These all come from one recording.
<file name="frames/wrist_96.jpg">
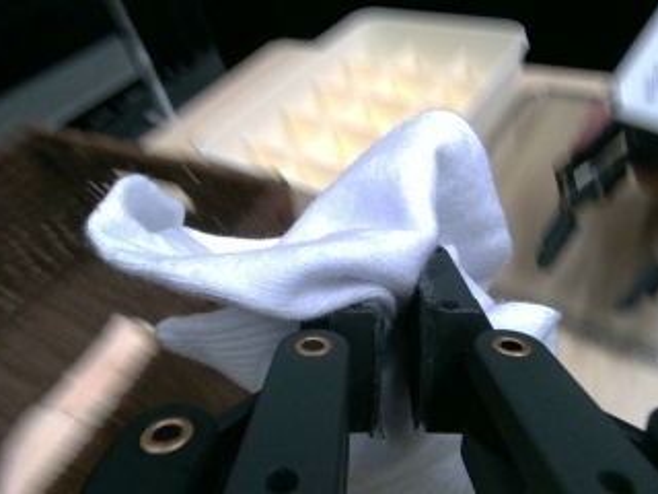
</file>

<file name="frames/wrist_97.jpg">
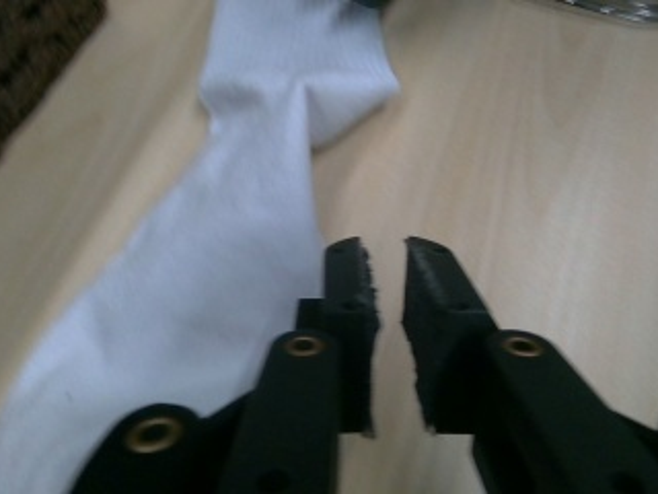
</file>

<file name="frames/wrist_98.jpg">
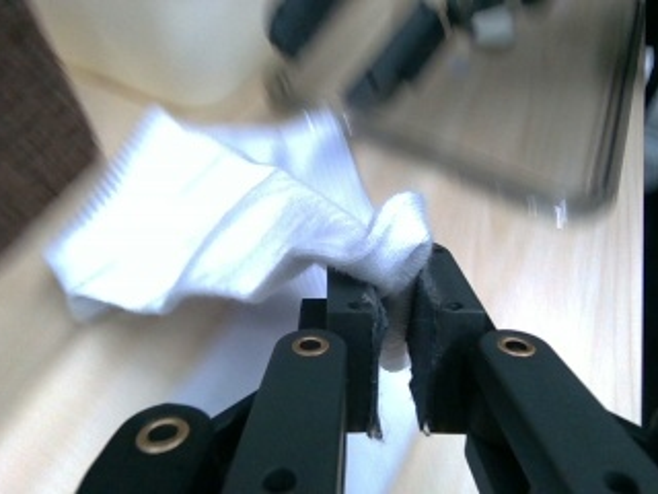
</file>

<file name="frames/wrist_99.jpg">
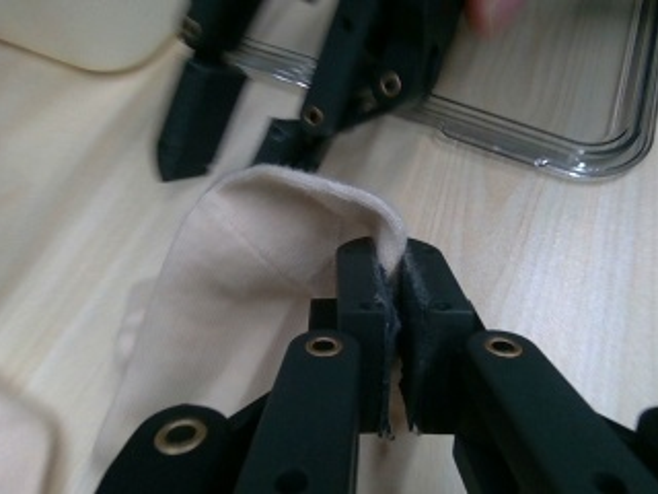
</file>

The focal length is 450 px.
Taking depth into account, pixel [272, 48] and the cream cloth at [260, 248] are 136 mm apart.
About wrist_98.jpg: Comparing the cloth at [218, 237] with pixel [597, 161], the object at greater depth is pixel [597, 161].
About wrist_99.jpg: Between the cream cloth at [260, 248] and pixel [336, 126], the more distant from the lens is pixel [336, 126].
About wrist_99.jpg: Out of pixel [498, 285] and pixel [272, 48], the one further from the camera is pixel [272, 48].
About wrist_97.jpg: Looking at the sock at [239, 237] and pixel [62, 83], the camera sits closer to the sock at [239, 237].
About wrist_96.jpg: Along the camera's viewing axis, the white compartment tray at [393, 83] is 478 mm out.
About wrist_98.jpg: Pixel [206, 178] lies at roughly 174 mm from the camera.
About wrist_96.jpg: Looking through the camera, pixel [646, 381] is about 262 mm away.
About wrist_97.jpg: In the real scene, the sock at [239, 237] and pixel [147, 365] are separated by 45 mm, point to point.
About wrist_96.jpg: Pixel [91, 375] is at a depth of 297 mm.
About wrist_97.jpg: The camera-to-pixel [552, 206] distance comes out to 152 mm.
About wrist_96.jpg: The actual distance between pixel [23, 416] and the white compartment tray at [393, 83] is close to 439 mm.
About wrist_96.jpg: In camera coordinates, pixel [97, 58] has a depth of 1691 mm.
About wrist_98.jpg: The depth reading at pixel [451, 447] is 157 mm.
